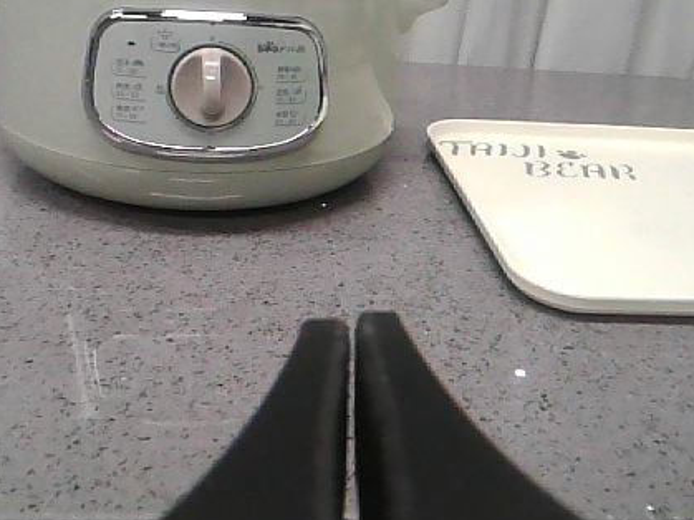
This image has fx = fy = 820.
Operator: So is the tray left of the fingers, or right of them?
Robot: That's right.
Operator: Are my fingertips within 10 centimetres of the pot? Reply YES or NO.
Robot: NO
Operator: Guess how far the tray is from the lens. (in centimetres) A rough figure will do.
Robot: Estimated at 49 centimetres.
